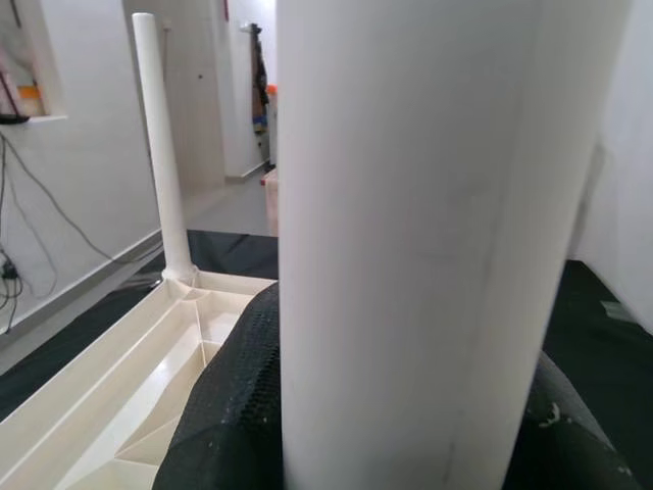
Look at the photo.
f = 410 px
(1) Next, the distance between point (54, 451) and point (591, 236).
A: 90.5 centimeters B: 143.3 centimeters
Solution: A
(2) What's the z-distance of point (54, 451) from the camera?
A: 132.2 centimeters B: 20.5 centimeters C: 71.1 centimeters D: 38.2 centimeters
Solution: D
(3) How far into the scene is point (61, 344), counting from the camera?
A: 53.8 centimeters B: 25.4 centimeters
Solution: A
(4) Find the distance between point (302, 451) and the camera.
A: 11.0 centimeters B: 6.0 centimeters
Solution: B
